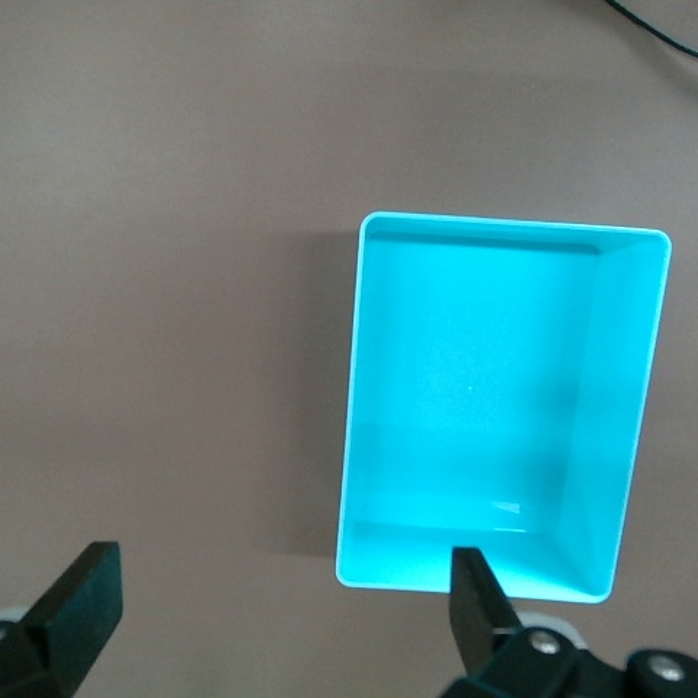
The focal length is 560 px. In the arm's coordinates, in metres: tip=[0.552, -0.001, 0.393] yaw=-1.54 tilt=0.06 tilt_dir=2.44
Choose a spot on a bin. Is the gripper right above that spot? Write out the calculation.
Bin: pixel (484, 394)
Where the gripper would land: (329, 347)
Gap right in the picture: about 0.154 m
Gap up in the picture: about -0.050 m
Picture right, in the arm's axes = (cos(yaw), sin(yaw)) = (cos(-1.54), sin(-1.54)) = (0.031, -1.000)
Picture up, in the arm's axes = (-sin(yaw), cos(yaw)) = (1.000, 0.031)
Move = gap right * picture right + gap up * picture up = 0.154 * (0.031, -1.000) + (-0.050) * (1.000, 0.031) = (-0.045, -0.156) m
New position = tip + move = (0.552, -0.001) + (-0.045, -0.156) = (0.507, -0.157) m
Length of the move = sqrt((-0.045)^2 + (-0.156)^2) = 0.162 m
Lined up (within 0.02 m)? 0.162 >= 0.02, so no
